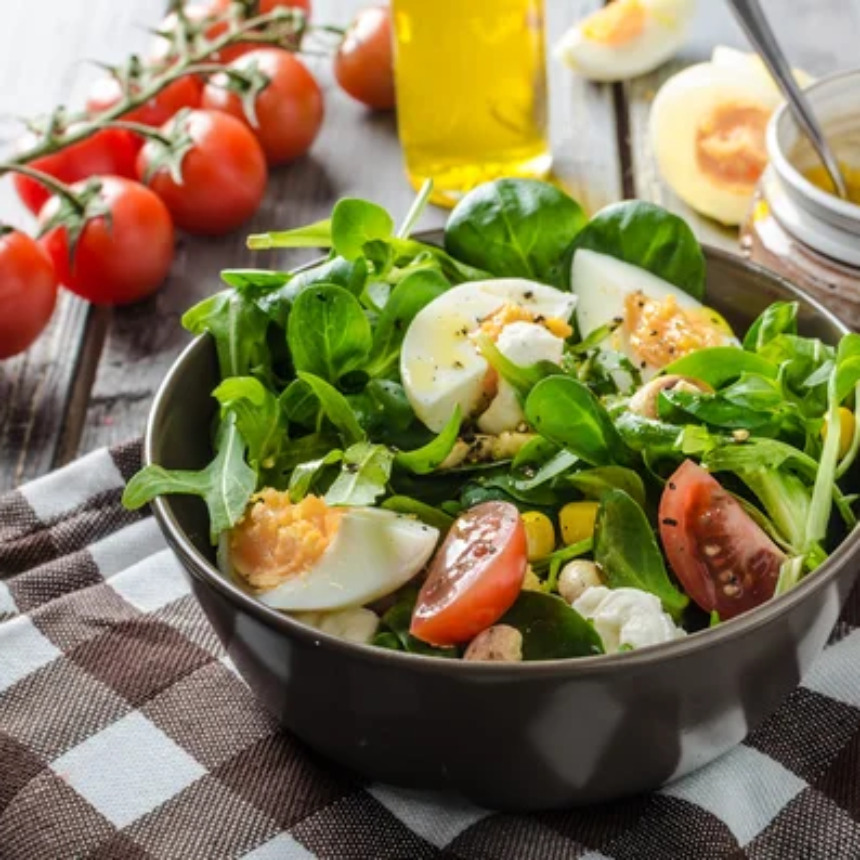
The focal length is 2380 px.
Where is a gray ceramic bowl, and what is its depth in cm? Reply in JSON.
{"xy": [523, 698], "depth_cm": 50.1}
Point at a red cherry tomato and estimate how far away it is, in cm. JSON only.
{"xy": [715, 544], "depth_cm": 53.7}
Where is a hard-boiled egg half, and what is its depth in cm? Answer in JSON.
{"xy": [323, 553], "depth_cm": 53.3}
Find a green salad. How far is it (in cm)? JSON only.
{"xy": [520, 434], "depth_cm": 57.1}
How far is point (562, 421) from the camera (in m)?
0.544
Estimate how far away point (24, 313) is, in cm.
71.5
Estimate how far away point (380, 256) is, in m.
0.602
